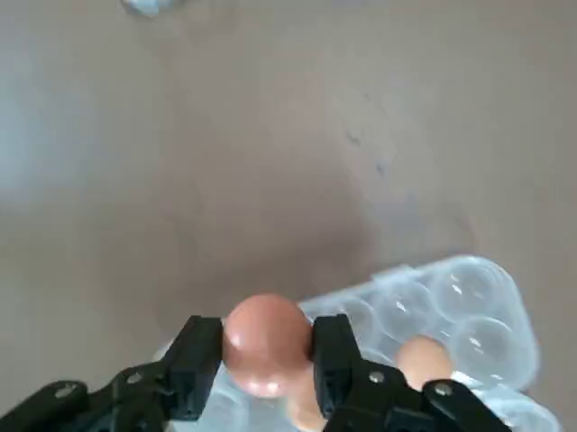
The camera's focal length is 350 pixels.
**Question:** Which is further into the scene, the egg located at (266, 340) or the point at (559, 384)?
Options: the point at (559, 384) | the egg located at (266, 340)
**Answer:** the point at (559, 384)

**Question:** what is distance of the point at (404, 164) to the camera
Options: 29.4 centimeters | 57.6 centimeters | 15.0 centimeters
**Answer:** 29.4 centimeters

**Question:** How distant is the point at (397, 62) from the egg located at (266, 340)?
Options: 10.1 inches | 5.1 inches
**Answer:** 10.1 inches

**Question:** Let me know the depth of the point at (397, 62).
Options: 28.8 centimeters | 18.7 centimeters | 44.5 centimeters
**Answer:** 28.8 centimeters

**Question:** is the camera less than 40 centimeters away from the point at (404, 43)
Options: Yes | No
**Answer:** Yes

